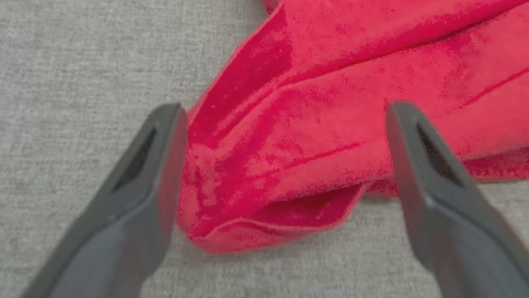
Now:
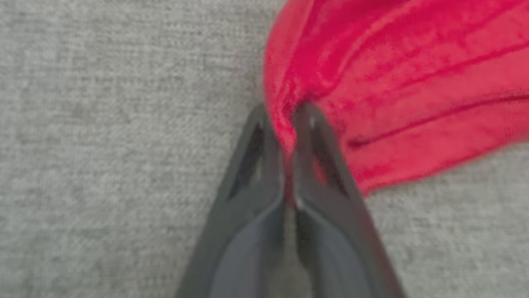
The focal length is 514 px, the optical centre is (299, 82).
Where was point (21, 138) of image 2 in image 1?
out of view
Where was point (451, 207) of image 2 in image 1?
[279, 262]
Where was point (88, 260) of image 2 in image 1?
[17, 289]
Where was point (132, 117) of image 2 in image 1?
[59, 192]
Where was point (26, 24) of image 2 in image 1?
out of view
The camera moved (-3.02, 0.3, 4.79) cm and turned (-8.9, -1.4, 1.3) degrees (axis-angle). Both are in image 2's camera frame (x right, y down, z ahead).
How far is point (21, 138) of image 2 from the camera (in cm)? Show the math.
Match in image 1: out of view, so can't triangulate
Depth ≈ 9.1 cm
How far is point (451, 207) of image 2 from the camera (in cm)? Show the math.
Match in image 1: (279, 262)
Lens distortion: small
Corrected for the turn = (279, 262) rotated by (8.9, 1.4, -1.3) degrees = (295, 177)
Disparity in x = 295 − 451 = -156 px
Pixels from centre = 295 − 299 = -4 px
Depth = (focal length × move right − pixels from centre × move ahead) / disparity = (514 × (-3.02) − (-4) × 4.79) / (-156) = (-1552.28 − (-19.16)) / (-156) = -1533.12 / (-156) = 9.8 cm
